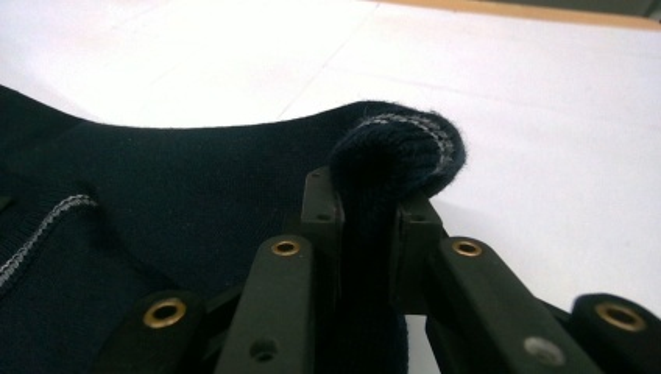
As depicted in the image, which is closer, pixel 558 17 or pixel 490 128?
pixel 490 128

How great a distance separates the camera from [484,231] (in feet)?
0.540

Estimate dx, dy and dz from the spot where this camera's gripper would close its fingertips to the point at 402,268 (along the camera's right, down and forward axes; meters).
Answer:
(0.009, 0.014, -0.029)

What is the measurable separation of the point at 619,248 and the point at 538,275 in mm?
43

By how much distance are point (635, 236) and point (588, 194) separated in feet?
0.092

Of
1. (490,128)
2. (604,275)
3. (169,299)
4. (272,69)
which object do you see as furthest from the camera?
(272,69)

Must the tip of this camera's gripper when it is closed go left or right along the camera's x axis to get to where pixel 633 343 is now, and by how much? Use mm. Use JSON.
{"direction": "right", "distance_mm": 36}

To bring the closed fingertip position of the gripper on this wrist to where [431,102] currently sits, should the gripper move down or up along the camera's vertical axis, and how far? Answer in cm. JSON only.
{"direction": "up", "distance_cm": 6.6}

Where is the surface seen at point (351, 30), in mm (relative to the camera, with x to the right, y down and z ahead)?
(21, -149, 321)

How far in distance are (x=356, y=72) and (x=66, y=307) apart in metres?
0.230

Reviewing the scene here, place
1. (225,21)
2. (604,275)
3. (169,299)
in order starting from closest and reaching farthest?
(169,299), (604,275), (225,21)

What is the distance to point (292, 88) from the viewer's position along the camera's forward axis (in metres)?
0.257

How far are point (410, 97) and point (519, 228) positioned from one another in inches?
4.72

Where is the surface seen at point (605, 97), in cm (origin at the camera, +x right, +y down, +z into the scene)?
(19.2, -6.2, 23.4)

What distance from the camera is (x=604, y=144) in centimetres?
20.3

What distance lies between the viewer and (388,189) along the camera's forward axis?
0.307 feet

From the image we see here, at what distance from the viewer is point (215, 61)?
288 millimetres

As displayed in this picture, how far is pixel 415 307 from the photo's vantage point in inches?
3.34

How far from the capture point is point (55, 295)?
138mm

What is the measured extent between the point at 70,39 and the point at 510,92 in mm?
396

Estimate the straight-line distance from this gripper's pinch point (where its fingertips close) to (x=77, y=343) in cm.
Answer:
11.0

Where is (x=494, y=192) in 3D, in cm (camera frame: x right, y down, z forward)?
(8.8, 0.3, 18.1)

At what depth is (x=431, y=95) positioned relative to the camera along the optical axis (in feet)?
0.797

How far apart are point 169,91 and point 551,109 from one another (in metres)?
0.275

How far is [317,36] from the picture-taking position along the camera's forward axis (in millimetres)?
313

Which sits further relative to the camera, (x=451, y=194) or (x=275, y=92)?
(x=275, y=92)

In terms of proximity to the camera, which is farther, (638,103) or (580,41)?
(580,41)
